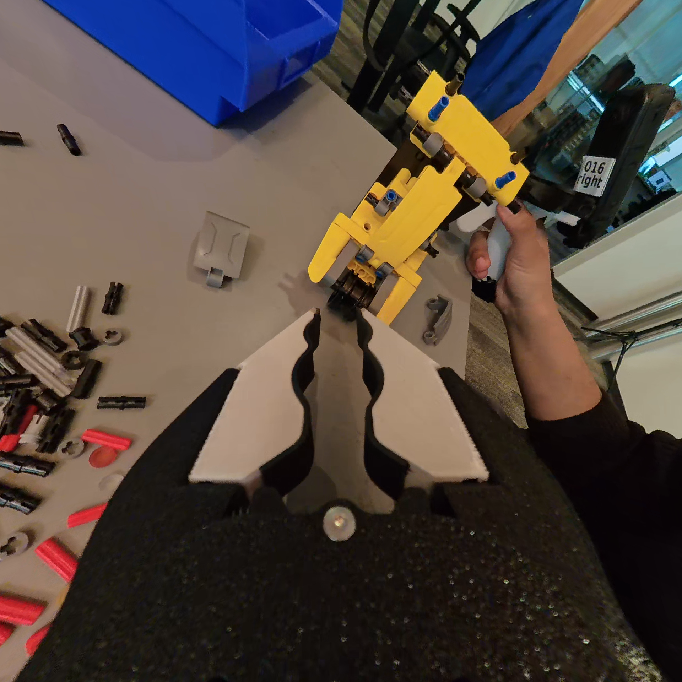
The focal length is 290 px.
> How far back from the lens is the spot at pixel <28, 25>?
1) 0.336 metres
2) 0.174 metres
2)
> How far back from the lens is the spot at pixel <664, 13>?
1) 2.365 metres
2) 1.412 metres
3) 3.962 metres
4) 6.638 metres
3)
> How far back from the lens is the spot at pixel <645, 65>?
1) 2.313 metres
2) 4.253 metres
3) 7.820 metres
2)
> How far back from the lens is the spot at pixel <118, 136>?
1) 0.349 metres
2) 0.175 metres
2)
